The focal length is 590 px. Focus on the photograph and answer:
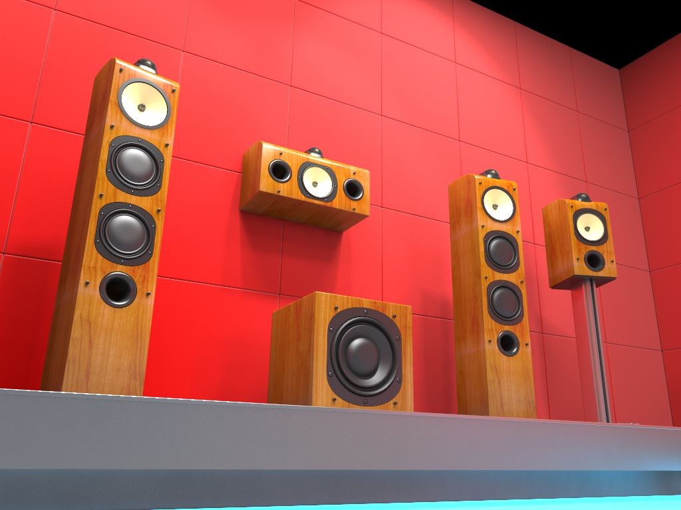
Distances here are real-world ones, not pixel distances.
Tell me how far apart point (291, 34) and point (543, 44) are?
186cm

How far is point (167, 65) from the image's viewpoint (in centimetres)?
246

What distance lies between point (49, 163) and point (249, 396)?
1.12 metres

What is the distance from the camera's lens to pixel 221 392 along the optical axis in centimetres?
220

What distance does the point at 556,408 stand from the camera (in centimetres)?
301

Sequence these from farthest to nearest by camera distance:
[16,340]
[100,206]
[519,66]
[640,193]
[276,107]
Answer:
[640,193], [519,66], [276,107], [16,340], [100,206]

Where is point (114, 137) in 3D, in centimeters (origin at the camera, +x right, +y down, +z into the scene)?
(-65, -33, 168)

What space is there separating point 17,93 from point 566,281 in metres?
2.35

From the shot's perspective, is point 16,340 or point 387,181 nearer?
point 16,340

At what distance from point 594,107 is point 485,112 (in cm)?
102

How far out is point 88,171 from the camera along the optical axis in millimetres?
1711

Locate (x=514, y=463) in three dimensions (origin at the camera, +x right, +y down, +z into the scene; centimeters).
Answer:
(52, 63, 178)

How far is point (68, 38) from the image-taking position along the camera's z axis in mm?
2282

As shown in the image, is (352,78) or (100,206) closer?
(100,206)

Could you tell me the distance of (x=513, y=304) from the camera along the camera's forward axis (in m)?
2.30

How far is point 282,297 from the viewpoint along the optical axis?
243 centimetres

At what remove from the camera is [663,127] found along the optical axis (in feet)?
12.5

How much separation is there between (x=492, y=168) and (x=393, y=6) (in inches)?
40.8

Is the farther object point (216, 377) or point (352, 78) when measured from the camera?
point (352, 78)

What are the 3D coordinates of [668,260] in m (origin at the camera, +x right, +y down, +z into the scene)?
(2.01, 0.03, 3.62)

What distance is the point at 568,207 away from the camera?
8.76ft

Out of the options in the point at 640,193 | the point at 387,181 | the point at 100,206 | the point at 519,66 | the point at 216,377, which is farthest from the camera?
the point at 640,193

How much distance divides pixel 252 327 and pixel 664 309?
2636 mm
